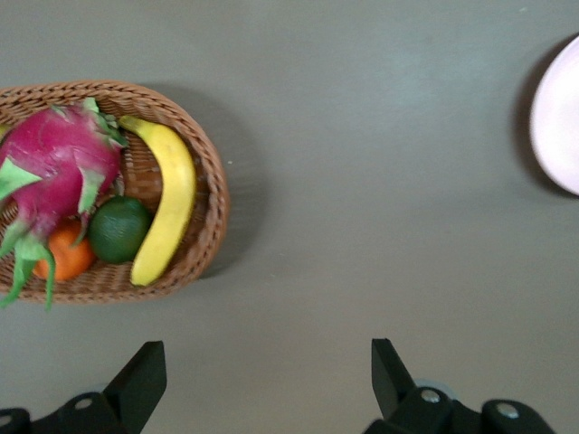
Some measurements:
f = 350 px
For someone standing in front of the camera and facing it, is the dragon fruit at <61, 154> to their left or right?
right

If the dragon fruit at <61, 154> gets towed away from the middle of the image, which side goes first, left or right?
left

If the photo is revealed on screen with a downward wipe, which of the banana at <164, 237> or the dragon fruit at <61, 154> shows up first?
the dragon fruit

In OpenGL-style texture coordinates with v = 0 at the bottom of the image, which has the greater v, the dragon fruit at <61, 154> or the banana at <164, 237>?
the dragon fruit

